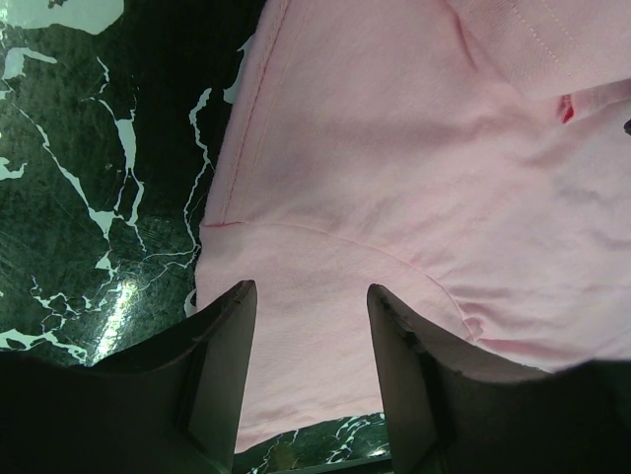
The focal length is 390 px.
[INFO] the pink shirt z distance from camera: 7.2 inches
